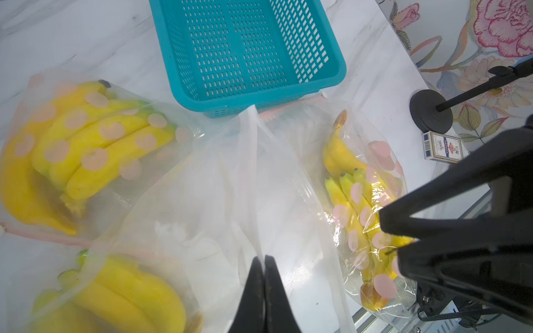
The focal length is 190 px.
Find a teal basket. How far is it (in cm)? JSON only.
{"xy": [256, 52], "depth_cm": 38.7}
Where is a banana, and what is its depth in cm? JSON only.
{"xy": [143, 288], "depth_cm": 21.5}
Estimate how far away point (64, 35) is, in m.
0.314
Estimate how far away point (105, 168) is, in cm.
21.0
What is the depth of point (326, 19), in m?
0.310
